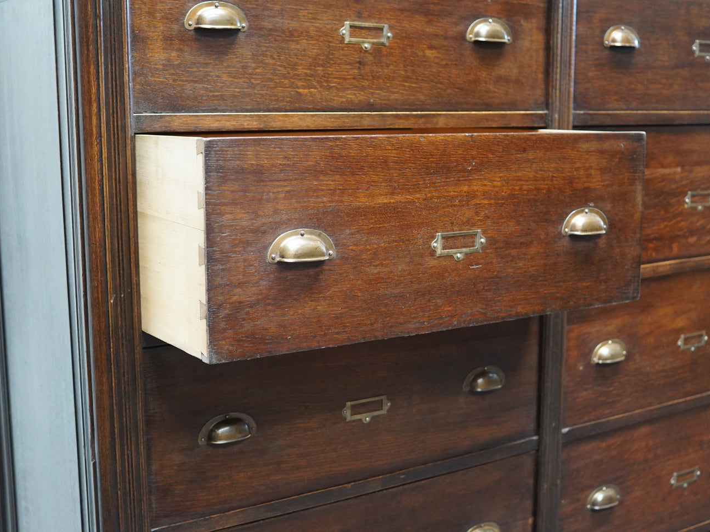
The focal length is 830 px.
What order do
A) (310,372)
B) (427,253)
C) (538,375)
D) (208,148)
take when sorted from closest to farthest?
1. (208,148)
2. (427,253)
3. (310,372)
4. (538,375)

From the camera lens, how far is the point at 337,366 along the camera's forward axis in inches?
40.6

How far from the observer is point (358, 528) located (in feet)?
3.55

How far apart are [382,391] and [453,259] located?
267 mm

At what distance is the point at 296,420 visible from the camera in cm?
101

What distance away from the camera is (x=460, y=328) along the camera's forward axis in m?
1.14

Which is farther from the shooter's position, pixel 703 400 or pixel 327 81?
pixel 703 400

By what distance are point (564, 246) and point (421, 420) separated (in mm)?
319

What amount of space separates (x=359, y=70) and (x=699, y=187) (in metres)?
0.66

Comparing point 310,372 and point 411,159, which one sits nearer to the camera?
point 411,159

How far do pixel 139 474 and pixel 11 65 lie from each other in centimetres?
51

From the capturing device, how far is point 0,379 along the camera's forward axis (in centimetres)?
115

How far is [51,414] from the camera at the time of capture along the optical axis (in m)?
1.01

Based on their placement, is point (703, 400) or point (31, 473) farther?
point (703, 400)

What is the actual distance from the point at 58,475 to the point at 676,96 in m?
1.04

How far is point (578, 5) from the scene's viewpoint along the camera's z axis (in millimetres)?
1138

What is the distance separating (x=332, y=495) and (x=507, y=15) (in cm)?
66

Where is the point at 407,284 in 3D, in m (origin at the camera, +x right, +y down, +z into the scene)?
(0.05, 0.02, 0.85)

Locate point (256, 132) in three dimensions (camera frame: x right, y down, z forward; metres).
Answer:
(-0.11, -0.16, 0.97)

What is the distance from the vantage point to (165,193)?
2.68 feet

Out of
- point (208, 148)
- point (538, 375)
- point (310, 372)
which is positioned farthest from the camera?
point (538, 375)

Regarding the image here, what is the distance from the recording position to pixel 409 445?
3.63ft

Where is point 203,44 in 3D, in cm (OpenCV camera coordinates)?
(-16, -23, 89)
